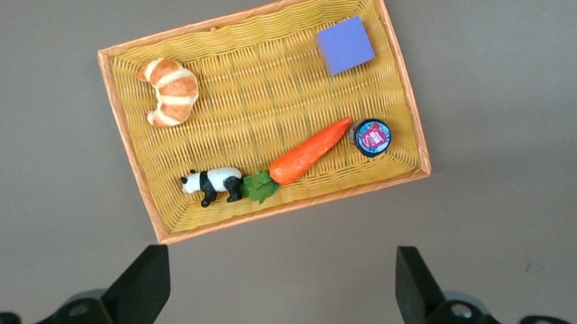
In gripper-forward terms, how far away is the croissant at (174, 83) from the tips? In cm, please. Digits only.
37.7

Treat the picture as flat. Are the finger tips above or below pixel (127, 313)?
above

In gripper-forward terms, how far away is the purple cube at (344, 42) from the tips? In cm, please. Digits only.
36.7

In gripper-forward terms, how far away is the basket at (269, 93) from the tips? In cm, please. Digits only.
42.7

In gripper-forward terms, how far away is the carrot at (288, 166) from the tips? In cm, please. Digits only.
38.6

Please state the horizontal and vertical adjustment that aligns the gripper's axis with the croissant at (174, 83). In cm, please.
left 17.3; up 8.4

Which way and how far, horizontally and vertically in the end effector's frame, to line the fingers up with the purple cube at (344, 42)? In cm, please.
right 6.1; up 14.0

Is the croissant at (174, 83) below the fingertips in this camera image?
no

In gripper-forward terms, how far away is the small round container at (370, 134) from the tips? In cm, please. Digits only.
34.0

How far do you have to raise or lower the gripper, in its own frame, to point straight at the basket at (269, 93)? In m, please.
up 0.070

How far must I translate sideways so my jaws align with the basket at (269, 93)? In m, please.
left 0.047

